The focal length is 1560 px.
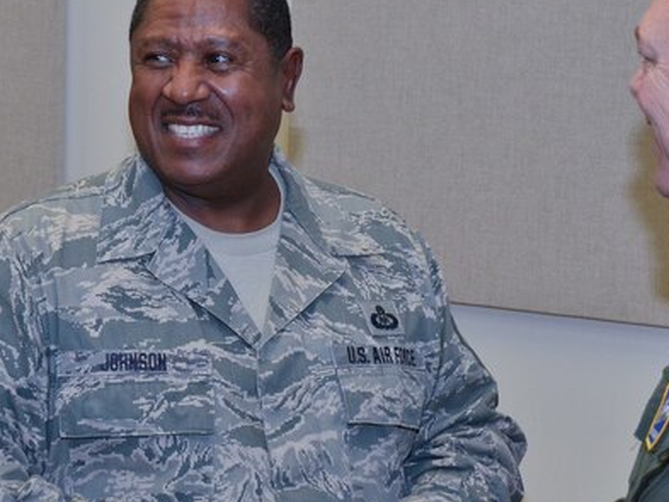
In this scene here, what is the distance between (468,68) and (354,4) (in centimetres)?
24

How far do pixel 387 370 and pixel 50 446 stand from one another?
0.47 m

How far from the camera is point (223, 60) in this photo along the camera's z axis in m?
2.16

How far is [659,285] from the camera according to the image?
259 centimetres

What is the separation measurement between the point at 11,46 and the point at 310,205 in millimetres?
1022

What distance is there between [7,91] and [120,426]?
123 centimetres

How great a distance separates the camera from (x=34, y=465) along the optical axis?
80.0 inches

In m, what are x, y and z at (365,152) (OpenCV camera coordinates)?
(0.05, -0.17, 2.76)

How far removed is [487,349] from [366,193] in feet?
1.15

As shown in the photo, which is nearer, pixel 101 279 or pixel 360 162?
pixel 101 279

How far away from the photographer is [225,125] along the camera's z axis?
2.13m

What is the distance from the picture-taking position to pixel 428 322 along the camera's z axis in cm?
225

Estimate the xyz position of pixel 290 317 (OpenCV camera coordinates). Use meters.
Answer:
(-0.06, 0.09, 2.12)

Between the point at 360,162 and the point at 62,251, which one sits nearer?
the point at 62,251

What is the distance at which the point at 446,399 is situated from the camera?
2.26 metres

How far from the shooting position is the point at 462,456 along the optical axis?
2.21 m

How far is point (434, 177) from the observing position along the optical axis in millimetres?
2718

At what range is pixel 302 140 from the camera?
2820 millimetres

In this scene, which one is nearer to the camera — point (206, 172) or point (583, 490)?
point (206, 172)

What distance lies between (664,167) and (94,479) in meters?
0.82

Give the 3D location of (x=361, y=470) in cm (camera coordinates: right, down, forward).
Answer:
(4, 29, 210)
